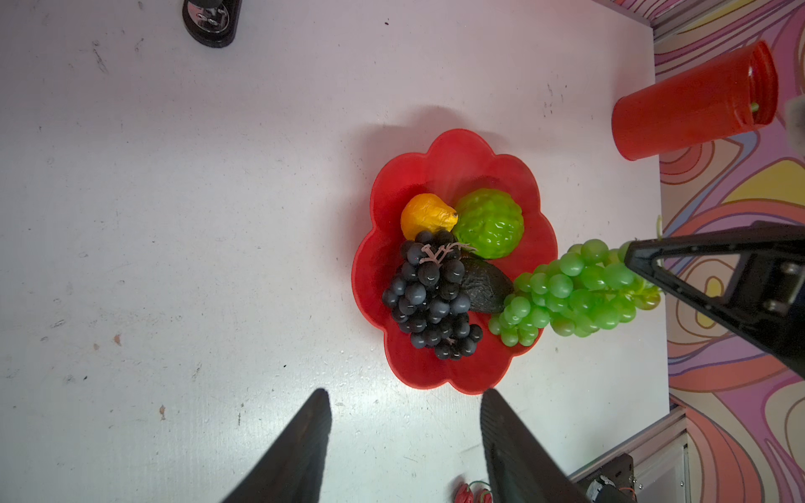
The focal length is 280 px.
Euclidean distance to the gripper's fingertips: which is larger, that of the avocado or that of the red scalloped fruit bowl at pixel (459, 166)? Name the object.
the red scalloped fruit bowl
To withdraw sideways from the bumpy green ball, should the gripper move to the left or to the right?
left
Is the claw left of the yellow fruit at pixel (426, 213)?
yes
